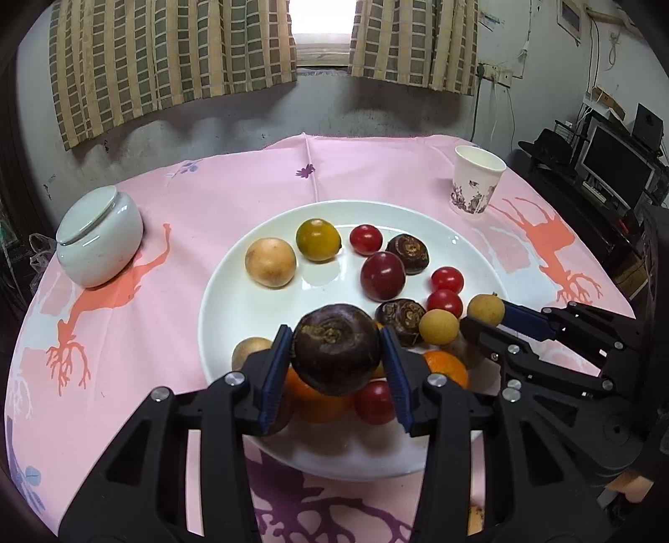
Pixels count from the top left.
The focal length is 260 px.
Of the spot at pixel column 234, row 154 and the spot at pixel column 403, row 334, the shallower in depth is the spot at pixel column 403, row 334.
The spot at pixel column 245, row 228 appears at a camera distance of 27.6 centimeters.
The spot at pixel column 187, row 161 is at a depth of 40.6 centimeters.
The z-distance from the camera to the spot at pixel column 309, row 183 is 33.4 centimeters.
